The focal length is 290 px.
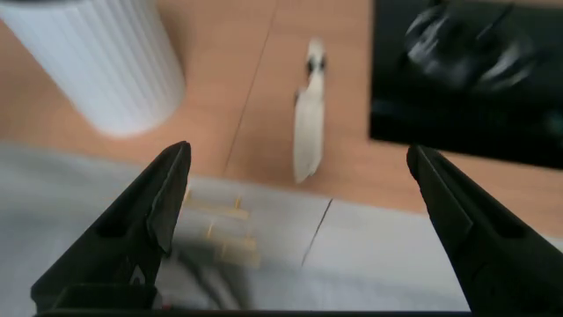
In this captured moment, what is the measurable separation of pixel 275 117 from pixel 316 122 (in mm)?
55

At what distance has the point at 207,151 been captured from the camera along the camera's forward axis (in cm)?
36.6

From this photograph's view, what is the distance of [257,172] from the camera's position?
0.361 metres

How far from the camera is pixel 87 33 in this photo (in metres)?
0.302

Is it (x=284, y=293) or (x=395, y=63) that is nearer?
(x=395, y=63)

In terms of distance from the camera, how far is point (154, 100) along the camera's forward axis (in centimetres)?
38.4

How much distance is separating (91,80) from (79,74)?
13 mm

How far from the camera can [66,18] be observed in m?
0.284

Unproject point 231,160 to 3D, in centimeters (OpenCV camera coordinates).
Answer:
(-6.2, 0.5, 36.5)

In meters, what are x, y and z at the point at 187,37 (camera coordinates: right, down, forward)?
(-0.148, -0.192, 0.459)

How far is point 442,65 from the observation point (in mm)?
432

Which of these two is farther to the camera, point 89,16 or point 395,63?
point 395,63

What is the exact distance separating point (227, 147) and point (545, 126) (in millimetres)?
441

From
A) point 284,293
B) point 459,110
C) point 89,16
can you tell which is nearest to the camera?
point 89,16

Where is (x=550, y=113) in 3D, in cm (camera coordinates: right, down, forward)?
(38.4, -6.2, 40.5)

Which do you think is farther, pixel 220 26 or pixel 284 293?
pixel 284 293

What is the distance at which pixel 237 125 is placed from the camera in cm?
38.3

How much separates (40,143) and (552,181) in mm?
659

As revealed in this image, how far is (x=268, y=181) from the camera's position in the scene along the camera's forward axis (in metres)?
0.358

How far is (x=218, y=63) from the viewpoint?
0.434m

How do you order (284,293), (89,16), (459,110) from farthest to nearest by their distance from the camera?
1. (284,293)
2. (459,110)
3. (89,16)

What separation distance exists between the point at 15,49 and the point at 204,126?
343 mm

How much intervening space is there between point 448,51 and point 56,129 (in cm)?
57.5
